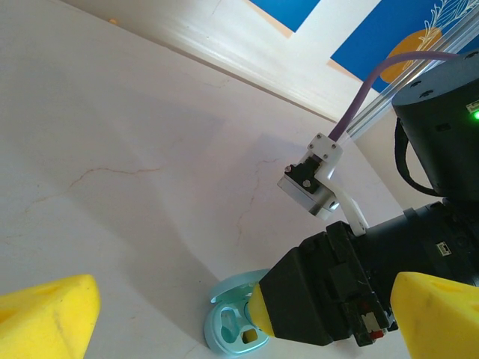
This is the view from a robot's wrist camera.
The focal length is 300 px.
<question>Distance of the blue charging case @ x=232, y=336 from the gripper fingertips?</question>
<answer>About 14.7 centimetres.</answer>
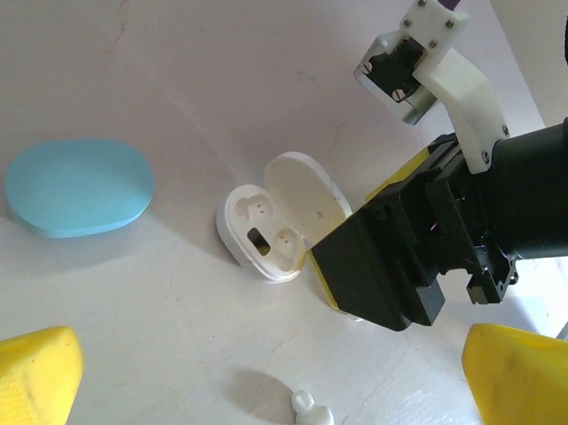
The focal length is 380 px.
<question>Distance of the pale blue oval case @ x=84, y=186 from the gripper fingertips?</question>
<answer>About 11.1 centimetres.</answer>
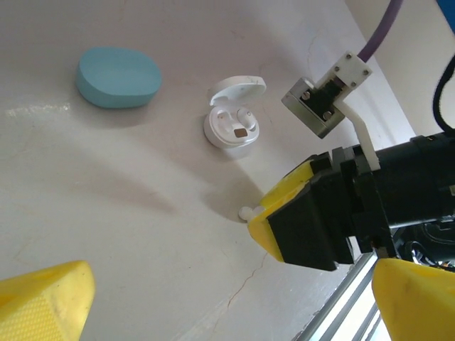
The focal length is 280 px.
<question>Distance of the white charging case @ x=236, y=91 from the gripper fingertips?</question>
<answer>About 18.8 centimetres.</answer>
